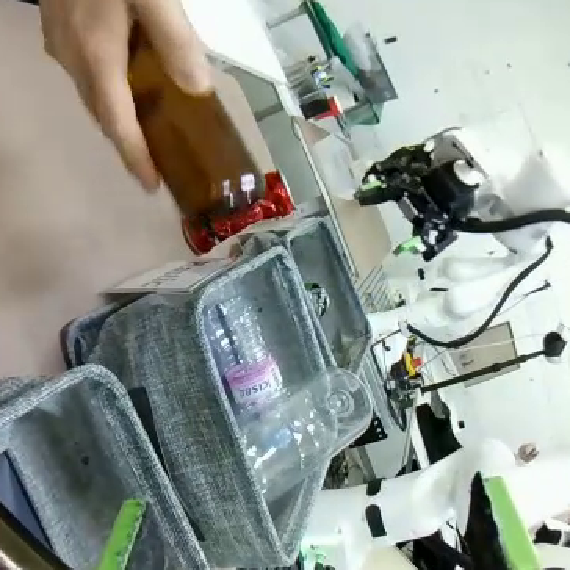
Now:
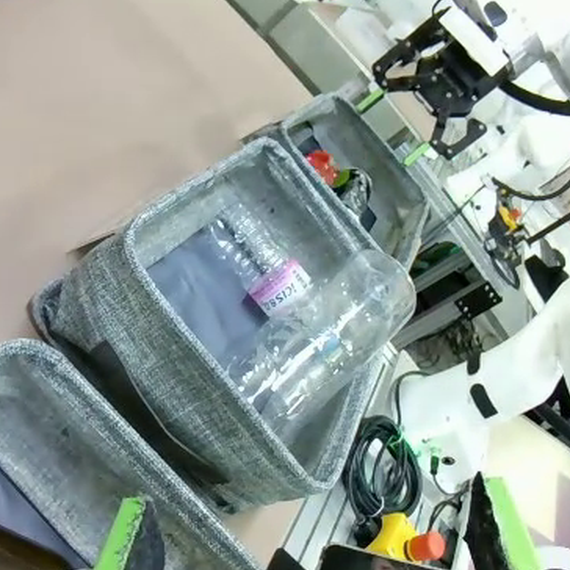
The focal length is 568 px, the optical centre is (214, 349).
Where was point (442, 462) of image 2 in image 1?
[323, 569]
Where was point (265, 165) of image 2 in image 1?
[270, 269]
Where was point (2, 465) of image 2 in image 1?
[22, 476]
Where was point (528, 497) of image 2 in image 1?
out of view
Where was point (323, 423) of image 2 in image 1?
[278, 509]
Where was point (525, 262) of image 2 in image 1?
[416, 407]
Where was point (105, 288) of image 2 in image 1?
[156, 341]
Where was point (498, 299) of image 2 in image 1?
[383, 436]
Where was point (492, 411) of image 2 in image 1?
[381, 531]
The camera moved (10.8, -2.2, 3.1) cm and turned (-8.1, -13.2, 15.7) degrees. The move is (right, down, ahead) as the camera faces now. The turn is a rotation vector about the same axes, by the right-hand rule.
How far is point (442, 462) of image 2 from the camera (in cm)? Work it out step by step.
Match in image 1: (323, 569)
Lens distortion: too large to triangulate
Estimated depth ≈ 85.6 cm
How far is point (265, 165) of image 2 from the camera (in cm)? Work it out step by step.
Match in image 1: (270, 269)
Lens distortion: too large to triangulate
Estimated depth ≈ 54.0 cm
